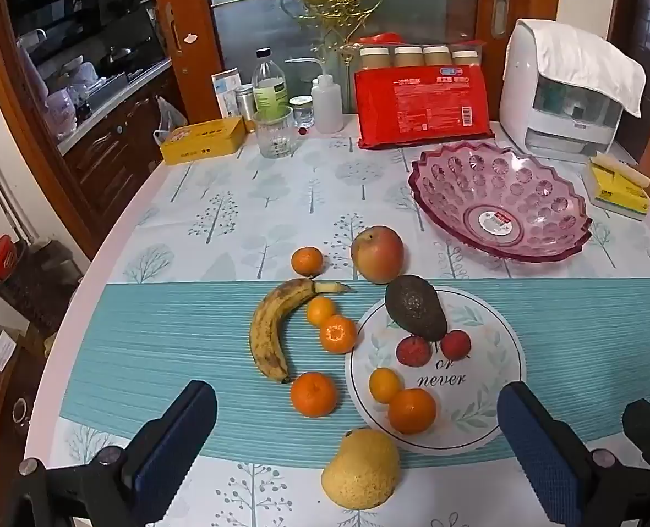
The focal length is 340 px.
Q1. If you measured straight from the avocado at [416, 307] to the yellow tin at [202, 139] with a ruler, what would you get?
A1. Around 582mm.

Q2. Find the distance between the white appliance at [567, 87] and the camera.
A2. It's about 464mm away.

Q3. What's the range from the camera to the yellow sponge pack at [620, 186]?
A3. 444mm.

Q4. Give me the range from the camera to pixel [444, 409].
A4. That's 305mm.

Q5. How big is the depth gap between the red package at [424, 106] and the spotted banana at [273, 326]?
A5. About 216mm further away.

